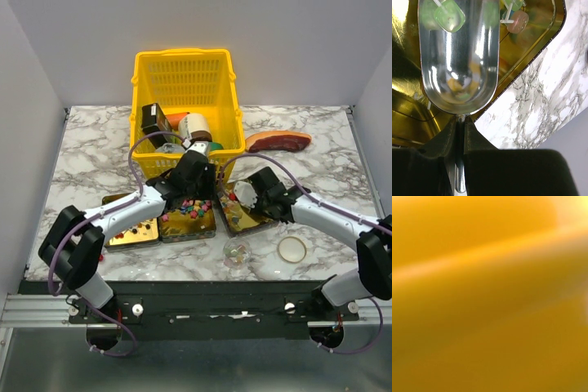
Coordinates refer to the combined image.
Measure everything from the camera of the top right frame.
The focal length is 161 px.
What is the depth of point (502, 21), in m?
0.149
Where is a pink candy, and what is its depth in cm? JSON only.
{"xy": [518, 21], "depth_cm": 15.2}
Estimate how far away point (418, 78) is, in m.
0.155
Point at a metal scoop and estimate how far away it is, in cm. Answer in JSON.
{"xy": [459, 61], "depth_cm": 13.0}
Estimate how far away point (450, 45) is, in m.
0.127
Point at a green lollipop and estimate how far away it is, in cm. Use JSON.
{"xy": [449, 16], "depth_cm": 12.0}
